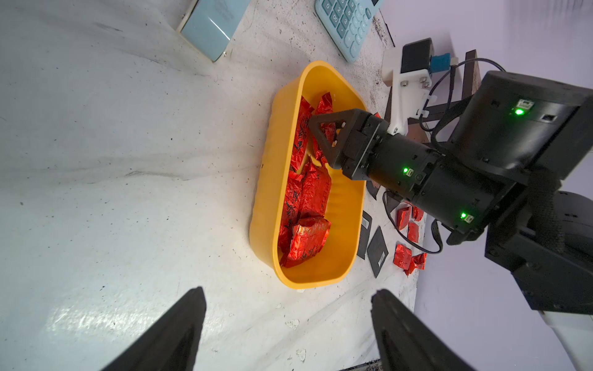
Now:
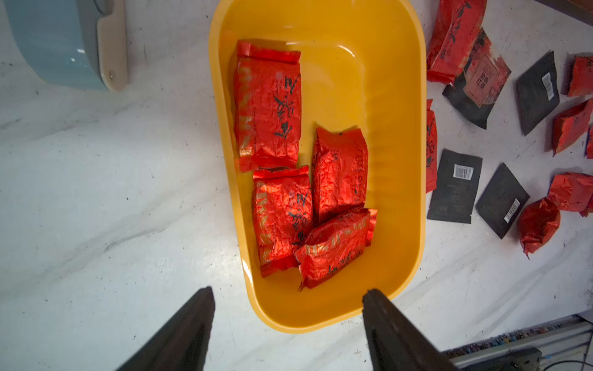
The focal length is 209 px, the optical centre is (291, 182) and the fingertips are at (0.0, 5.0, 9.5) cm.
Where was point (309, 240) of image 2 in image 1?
[300, 223]
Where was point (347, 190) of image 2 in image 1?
[318, 202]
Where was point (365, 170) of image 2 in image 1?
[328, 195]
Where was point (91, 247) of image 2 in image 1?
[115, 166]
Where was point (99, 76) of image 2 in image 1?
[223, 51]
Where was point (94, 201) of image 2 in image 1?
[142, 126]
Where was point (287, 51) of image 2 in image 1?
[309, 106]
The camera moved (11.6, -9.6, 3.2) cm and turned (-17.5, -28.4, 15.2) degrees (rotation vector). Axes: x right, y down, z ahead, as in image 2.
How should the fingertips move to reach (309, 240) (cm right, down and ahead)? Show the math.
In image 1: (300, 223)
Lens distortion: small
With the camera's turn undone = (300, 223) rotated by (17.5, 28.4, -15.2) degrees = (418, 139)
Parallax in x = 418 - 309 = 109 px
Pixels from centre = 418 - 291 = 127 px
Depth = (focal length · move right - pixels from centre · move ahead) / parallax = (209 · 11.6 - 127 · 3.2) / 109 = (2424.4 - 406.4) / 109 = 2018 / 109 = 18.5 cm
Right of the camera ≈ 1.6 cm
Down from the camera ≈ 4.8 cm
Offset = (right, down, depth) - fingertips = (1.6, 4.8, 18.5) - (0.0, 5.0, 9.5) = (1.6, -0.2, 9.0) cm
Between the fingers? no
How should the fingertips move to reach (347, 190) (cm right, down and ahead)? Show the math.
In image 1: (318, 202)
Lens distortion: small
With the camera's turn undone = (318, 202) rotated by (17.5, 28.4, -15.2) degrees = (440, 107)
Parallax in x = 440 - 347 = 93 px
Pixels from centre = 440 - 291 = 149 px
Depth = (focal length · move right - pixels from centre · move ahead) / parallax = (209 · 11.6 - 149 · 3.2) / 93 = (2424.4 - 476.8) / 93 = 1947.6 / 93 = 20.9 cm
Right of the camera = (x - centre x) · depth / focal length = (347 - 291) · 20.9 / 209 = 5.6 cm
Down from the camera = (y - centre y) · depth / focal length = (190 - 182) · 20.9 / 209 = 0.8 cm
Offset = (right, down, depth) - fingertips = (5.6, 0.8, 20.9) - (0.0, 5.0, 9.5) = (5.6, -4.2, 11.4) cm
Between the fingers? no
